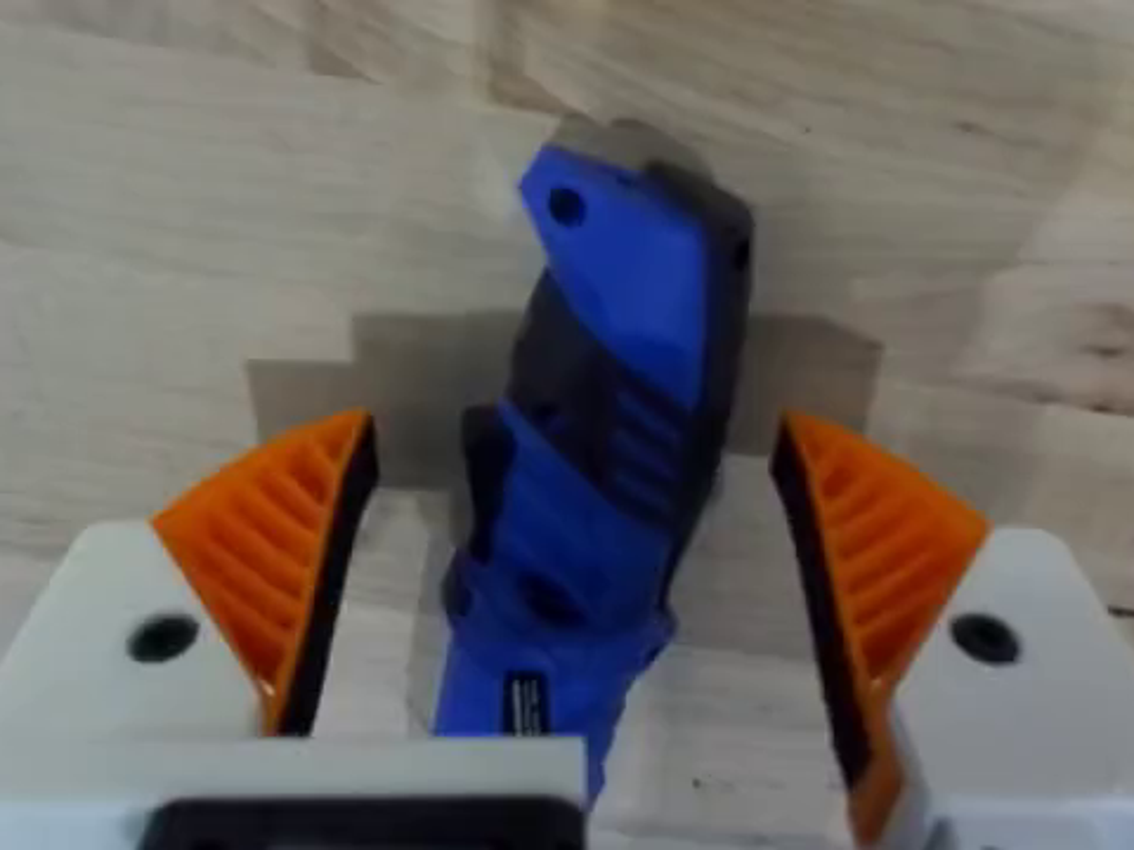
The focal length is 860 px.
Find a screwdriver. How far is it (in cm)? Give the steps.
Location: (598, 473)
Opposite edges: (461, 431), (712, 491)
Size in the image = √((712 − 461)² + (491 − 431)²) = 258 px
Real size ≈ 5.6 cm
Depth = focal length × real size / size in the image = 860 × 5.6 / 258 = 18.7 cm
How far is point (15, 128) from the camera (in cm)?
18.4
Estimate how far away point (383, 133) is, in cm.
18.3
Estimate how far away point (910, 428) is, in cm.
21.3
